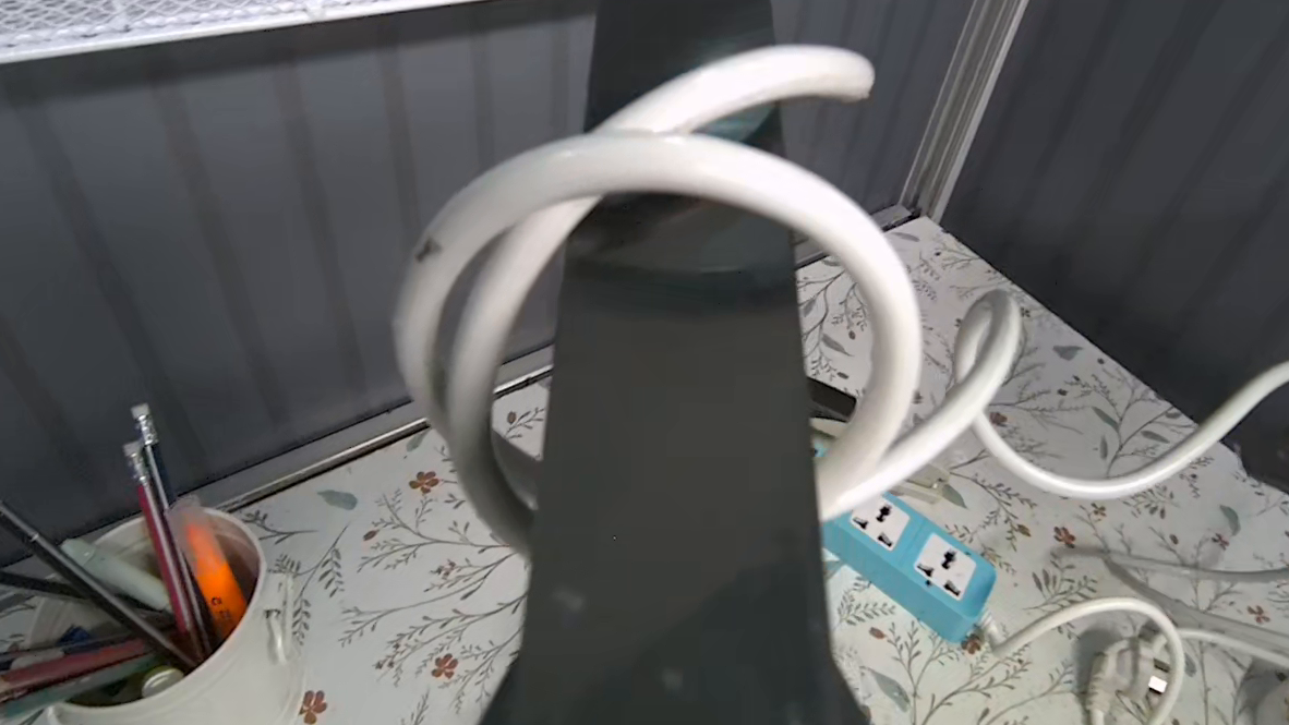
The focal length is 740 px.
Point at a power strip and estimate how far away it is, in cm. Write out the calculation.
Pixel: (888, 539)
Edge pixels: (886, 593), (937, 525)
Span in the image = √((937 − 886)² + (593 − 525)²) = 85 px
Real span ≈ 5.7 cm
Depth = focal length × real span / span in the image = 740 × 5.7 / 85 = 49.6 cm
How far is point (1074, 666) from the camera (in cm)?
48.7
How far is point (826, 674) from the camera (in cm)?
6.8
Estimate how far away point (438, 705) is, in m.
0.43
